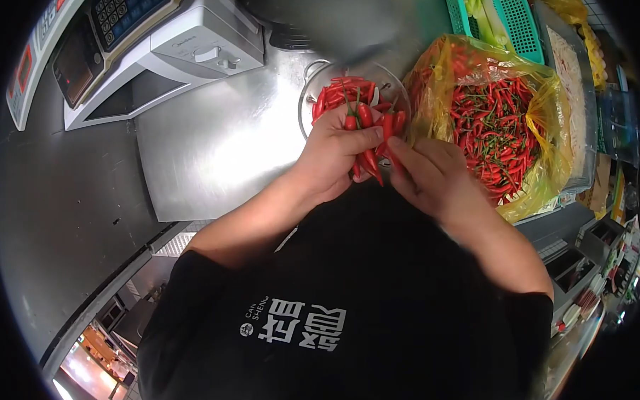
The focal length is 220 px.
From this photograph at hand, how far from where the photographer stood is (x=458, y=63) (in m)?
0.256

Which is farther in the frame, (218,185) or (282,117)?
(218,185)

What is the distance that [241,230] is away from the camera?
0.259m

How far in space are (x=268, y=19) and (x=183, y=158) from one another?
39.6 centimetres

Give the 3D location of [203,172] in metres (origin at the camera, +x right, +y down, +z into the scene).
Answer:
(-0.282, -0.065, 0.469)

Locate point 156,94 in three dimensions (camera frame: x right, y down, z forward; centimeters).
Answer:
(-40.0, -25.0, 36.8)

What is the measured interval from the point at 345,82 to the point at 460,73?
0.206m

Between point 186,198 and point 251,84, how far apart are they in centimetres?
33.1

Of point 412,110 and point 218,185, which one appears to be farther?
point 218,185

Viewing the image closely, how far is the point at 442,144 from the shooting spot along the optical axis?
18.8 cm

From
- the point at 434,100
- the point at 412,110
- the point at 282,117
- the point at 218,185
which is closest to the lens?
the point at 434,100

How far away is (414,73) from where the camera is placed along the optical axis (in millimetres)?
297

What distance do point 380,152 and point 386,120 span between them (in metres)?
0.037

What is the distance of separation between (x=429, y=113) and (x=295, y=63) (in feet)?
0.915

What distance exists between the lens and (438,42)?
25.5 centimetres

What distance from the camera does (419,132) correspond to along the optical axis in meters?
0.285

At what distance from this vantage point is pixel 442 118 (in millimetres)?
268

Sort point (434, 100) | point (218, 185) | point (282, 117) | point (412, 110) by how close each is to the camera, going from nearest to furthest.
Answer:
1. point (434, 100)
2. point (412, 110)
3. point (282, 117)
4. point (218, 185)

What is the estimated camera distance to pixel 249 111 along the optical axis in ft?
1.364

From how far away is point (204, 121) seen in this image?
42.9 centimetres

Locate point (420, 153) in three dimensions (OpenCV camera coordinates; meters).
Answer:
(0.093, -0.043, 0.183)

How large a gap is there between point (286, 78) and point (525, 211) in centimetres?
59.6
